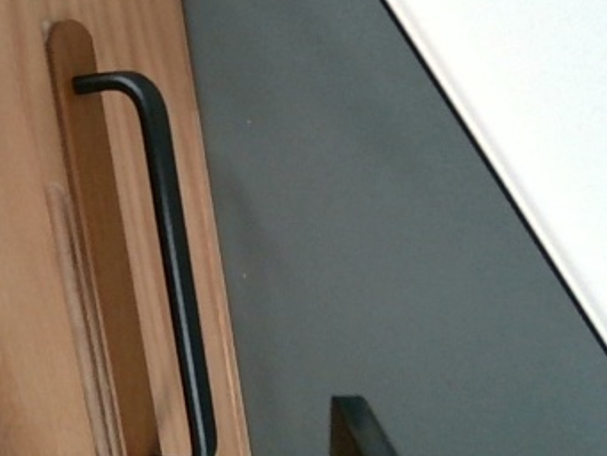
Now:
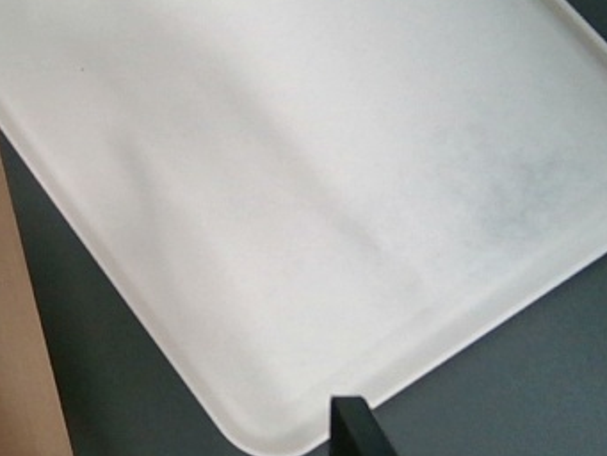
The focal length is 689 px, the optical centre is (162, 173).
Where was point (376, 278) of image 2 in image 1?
out of view
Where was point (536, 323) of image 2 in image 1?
out of view
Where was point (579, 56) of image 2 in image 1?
out of view
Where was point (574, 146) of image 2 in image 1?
out of view
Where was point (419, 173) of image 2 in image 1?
out of view
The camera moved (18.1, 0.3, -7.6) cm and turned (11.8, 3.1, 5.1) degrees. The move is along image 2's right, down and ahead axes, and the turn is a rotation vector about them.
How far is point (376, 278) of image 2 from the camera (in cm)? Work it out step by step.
In image 1: out of view, so can't triangulate
Estimated depth: about 36.0 cm
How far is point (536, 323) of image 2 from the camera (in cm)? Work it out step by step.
In image 1: out of view, so can't triangulate
Estimated depth: about 33.6 cm
